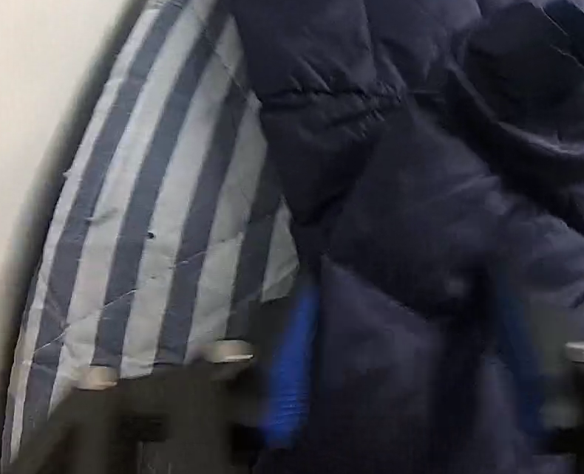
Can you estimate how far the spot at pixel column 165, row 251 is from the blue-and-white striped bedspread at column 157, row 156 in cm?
3.5
